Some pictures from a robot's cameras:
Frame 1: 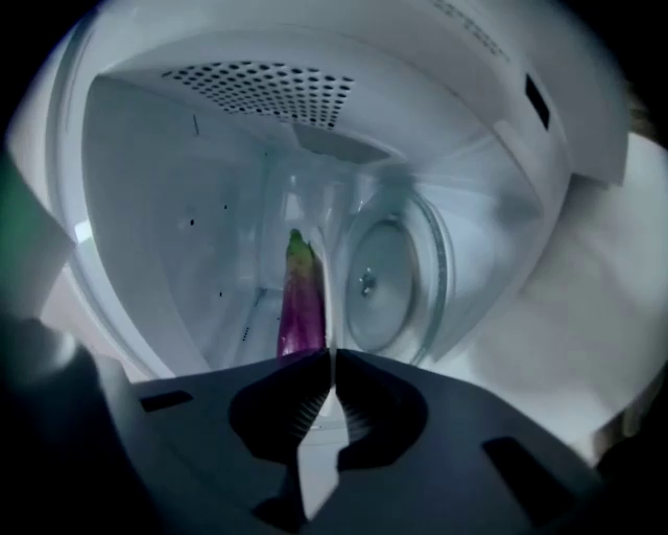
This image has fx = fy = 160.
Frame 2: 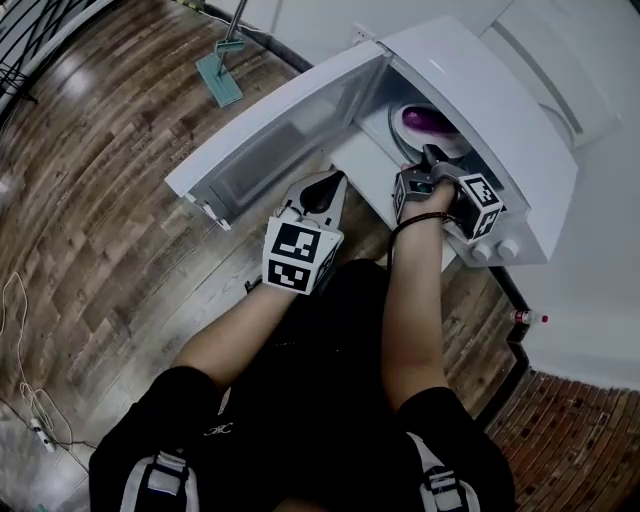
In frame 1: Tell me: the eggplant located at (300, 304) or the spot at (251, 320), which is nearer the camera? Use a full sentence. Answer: Looking at the eggplant located at (300, 304) and the spot at (251, 320), the camera sits closer to the eggplant located at (300, 304).
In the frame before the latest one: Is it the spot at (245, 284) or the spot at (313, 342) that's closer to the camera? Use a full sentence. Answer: Of the spot at (245, 284) and the spot at (313, 342), the shallower in depth is the spot at (313, 342).
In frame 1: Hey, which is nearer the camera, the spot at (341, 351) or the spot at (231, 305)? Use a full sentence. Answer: Of the spot at (341, 351) and the spot at (231, 305), the shallower in depth is the spot at (341, 351).
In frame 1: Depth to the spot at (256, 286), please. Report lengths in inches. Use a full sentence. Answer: Looking through the camera, the spot at (256, 286) is about 11.9 inches away.
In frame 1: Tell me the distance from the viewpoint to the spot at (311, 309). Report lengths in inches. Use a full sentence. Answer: The spot at (311, 309) has a depth from the camera of 4.9 inches.
